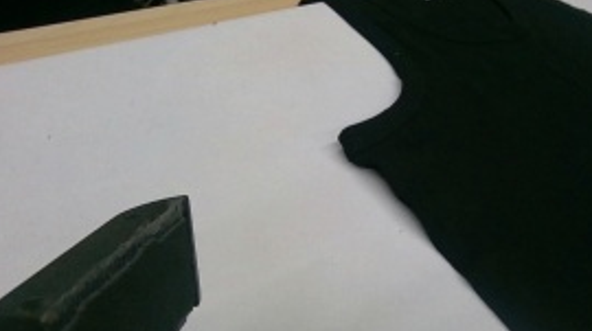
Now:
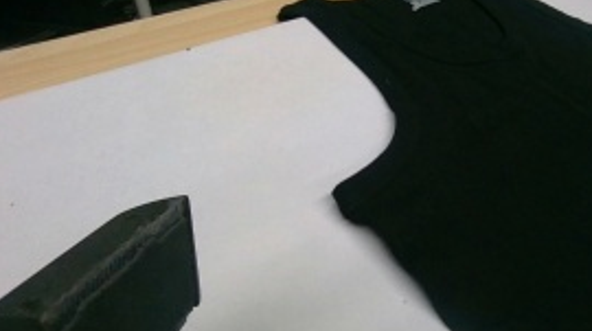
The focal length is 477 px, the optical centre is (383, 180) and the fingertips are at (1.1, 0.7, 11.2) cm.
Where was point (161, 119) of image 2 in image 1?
[185, 77]
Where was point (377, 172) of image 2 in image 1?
[381, 123]
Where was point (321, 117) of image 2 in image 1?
[332, 80]
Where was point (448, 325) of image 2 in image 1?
[442, 252]
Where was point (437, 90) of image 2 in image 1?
[443, 63]
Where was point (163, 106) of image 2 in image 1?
[188, 67]
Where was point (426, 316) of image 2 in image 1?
[422, 244]
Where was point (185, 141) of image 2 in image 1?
[206, 95]
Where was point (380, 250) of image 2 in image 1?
[382, 188]
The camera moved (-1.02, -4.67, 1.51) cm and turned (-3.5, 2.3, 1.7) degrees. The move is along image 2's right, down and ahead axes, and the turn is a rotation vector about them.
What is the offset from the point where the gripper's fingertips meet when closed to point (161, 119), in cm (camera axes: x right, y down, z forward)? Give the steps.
Match in image 1: (185, 77)
Lens distortion: small
Without the rotation = (185, 77) rotated by (3.5, -2.3, -1.7) degrees = (155, 50)
Disparity in y = 50 - 119 = -69 px
Pixels from centre = 50 - 180 = -130 px
Depth = (focal length * move down - pixels from centre * move ahead) / disparity = (477 * (-4.67) - (-130) * 1.51) / (-69) = (-2227.59 - (-196.3)) / (-69) = -2031.29 / (-69) = 29.4 cm
Right of the camera = (x - centre x) * depth / focal length = (161 - 383) * 29.4 / 477 = -13.7 cm
Down from the camera = (y - centre y) * depth / focal length = (119 - 180) * 29.4 / 477 = -3.8 cm
Offset = (right, down, depth) - fingertips = (-13.7, -3.8, 29.4) - (1.1, 0.7, 11.2) = (-14.8, -4.5, 18.2) cm
Between the fingers? no
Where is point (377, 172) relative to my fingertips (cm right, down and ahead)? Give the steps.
Match in image 1: (381, 123)
Lens distortion: small
Without the rotation = (381, 123) rotated by (3.5, -2.3, -1.7) degrees = (360, 93)
Disparity in y = 93 - 172 = -79 px
Pixels from centre = 93 - 180 = -87 px
Depth = (focal length * move down - pixels from centre * move ahead) / disparity = (477 * (-4.67) - (-87) * 1.51) / (-79) = (-2227.59 - (-131.37)) / (-79) = -2096.22 / (-79) = 26.5 cm
Right of the camera = (x - centre x) * depth / focal length = (377 - 383) * 26.5 / 477 = -0.3 cm
Down from the camera = (y - centre y) * depth / focal length = (172 - 180) * 26.5 / 477 = -0.4 cm
Offset = (right, down, depth) - fingertips = (-0.3, -0.4, 26.5) - (1.1, 0.7, 11.2) = (-1.4, -1.1, 15.3) cm
Between the fingers? no
